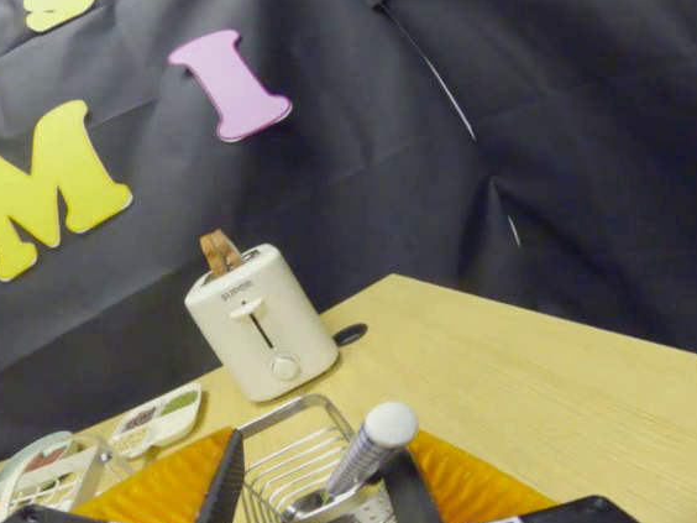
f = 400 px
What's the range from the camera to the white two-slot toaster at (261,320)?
Approx. 385 mm.

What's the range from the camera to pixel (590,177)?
Approx. 616 mm.

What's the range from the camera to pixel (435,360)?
Approx. 344 mm.

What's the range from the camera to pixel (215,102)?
Approx. 720 mm.

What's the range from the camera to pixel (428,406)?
Approx. 281 mm.

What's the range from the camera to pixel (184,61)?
Approx. 702 mm.

